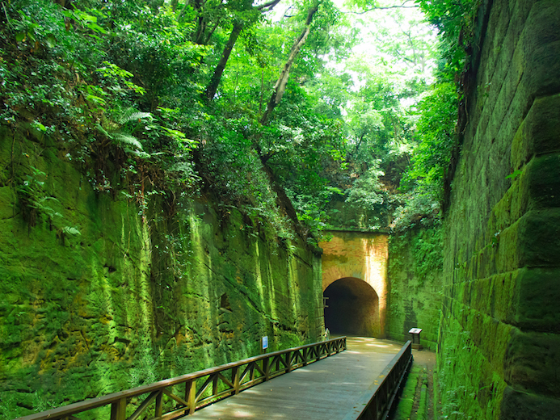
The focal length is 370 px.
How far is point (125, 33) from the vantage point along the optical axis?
22.1ft

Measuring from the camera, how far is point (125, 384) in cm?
501

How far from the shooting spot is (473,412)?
283cm

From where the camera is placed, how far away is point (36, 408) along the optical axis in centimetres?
373

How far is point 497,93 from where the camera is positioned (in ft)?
10.1

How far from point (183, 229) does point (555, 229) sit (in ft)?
20.1

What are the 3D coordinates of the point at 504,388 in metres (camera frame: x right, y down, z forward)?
(1.23, 0.97, 2.07)

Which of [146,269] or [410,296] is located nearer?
[146,269]

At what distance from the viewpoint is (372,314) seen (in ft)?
66.9

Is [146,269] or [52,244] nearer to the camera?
[52,244]

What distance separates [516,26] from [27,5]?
5242 millimetres

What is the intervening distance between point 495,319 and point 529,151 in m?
1.19

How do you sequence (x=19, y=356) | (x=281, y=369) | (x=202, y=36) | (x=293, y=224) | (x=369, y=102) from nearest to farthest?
1. (x=19, y=356)
2. (x=281, y=369)
3. (x=202, y=36)
4. (x=293, y=224)
5. (x=369, y=102)

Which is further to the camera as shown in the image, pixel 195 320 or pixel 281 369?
pixel 281 369

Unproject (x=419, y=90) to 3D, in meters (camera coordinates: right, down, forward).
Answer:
(8.83, -7.54, 23.79)

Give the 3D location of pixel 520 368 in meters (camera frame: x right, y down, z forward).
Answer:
(1.22, 0.81, 1.92)

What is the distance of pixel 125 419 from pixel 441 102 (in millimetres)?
6849

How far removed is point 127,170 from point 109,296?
1.93 meters

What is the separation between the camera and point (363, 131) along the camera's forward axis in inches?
954

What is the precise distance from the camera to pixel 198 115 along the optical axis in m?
7.95

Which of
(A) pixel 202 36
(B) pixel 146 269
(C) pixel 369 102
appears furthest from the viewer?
(C) pixel 369 102

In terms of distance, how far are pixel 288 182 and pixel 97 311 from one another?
12.1m

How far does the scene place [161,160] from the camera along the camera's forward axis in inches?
249
